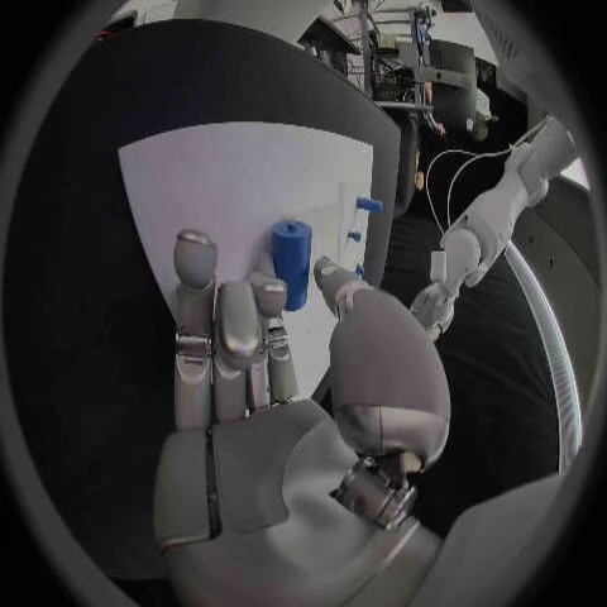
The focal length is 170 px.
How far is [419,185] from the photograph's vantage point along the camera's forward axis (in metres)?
1.534

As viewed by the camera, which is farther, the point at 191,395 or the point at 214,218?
the point at 214,218

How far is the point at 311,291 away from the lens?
224 mm

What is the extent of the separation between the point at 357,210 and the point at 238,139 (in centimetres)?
23.4

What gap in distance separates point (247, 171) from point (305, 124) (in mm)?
83

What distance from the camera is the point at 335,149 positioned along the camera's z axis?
0.585ft

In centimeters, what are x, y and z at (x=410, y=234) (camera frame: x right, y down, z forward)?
(143.3, -69.9, 183.0)

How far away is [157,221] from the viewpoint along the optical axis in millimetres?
71

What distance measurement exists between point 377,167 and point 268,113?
1.079ft

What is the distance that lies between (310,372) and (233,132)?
30.9 cm

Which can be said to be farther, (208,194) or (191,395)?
(208,194)

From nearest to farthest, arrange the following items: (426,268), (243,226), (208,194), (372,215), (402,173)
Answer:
1. (208,194)
2. (243,226)
3. (372,215)
4. (402,173)
5. (426,268)

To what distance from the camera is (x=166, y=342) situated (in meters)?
0.095

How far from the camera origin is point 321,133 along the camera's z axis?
152 millimetres

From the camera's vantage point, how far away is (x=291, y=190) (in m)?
0.144

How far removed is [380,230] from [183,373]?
0.556 m

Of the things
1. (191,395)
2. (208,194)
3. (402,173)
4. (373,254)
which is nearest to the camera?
(191,395)

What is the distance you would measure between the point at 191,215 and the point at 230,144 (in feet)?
0.151

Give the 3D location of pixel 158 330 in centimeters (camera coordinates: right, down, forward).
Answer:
(-9.2, 1.5, 8.9)

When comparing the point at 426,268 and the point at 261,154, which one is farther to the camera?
the point at 426,268

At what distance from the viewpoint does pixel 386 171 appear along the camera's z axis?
1.269 feet

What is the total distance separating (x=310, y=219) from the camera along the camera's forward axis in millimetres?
177

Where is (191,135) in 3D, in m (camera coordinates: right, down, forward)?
(-0.061, -0.077, 0.068)
